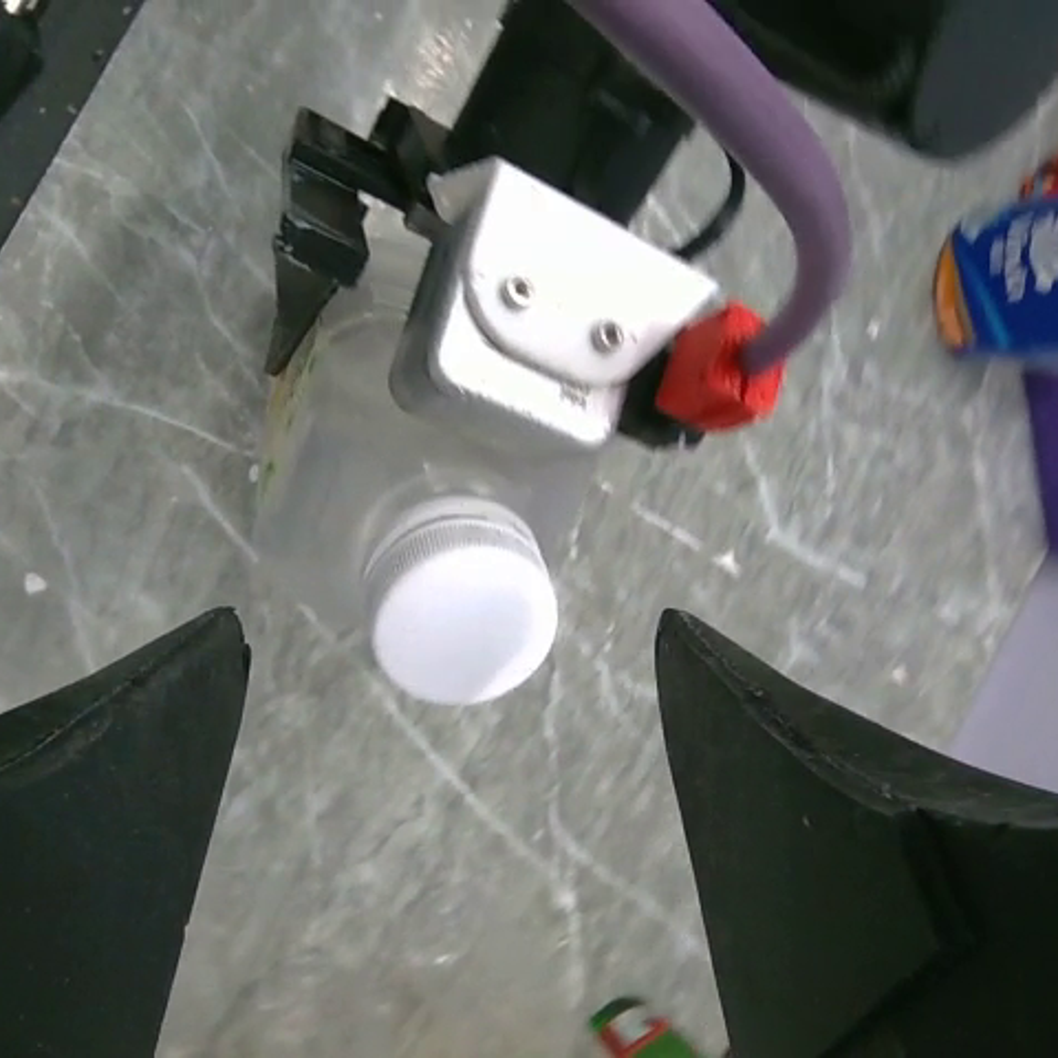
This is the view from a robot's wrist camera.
Operator: Based on the image, is the white cap at x=463, y=605 less than 2.6 cm across?
[A] No
[B] Yes
Robot: [A]
Operator: Given the location of the bottle at x=413, y=530, what camera-frame translation (left/right, up/down, forward/back) would bring the white cap at x=463, y=605 to it? [centimeters]
Robot: left by 1.0 cm; up by 1.5 cm; forward by 0.5 cm
